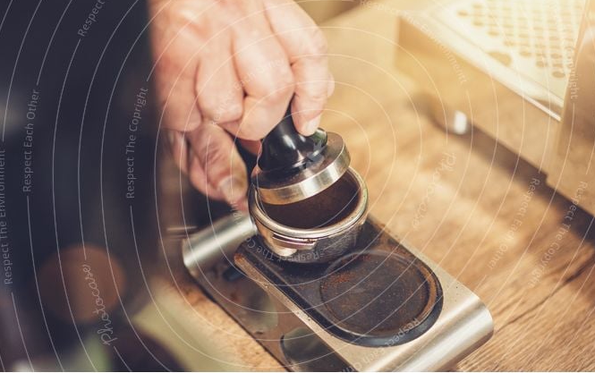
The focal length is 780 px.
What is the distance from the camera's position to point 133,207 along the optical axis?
588 mm

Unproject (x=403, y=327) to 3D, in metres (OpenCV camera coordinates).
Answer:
(0.06, 0.08, 0.47)

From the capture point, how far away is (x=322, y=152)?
45 cm

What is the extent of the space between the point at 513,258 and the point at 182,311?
0.81 ft

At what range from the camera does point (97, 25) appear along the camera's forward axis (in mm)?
524

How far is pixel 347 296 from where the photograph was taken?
49 centimetres

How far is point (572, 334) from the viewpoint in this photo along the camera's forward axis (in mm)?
541

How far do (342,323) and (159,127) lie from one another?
22 centimetres

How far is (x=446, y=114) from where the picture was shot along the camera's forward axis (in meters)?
0.66

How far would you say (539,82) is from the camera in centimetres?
59

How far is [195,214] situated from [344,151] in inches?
7.2

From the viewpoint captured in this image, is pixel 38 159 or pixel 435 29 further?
pixel 435 29

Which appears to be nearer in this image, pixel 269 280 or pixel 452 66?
pixel 269 280

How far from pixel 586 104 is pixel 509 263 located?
129 millimetres

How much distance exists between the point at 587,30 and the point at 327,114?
24 cm

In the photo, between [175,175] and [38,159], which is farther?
[175,175]

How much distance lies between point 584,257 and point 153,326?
0.32m

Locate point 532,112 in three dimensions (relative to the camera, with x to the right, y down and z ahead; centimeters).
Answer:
(18, -6, 59)

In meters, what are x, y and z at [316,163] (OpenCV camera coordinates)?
(0.01, -0.01, 0.44)

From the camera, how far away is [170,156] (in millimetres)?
641

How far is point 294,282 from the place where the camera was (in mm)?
490
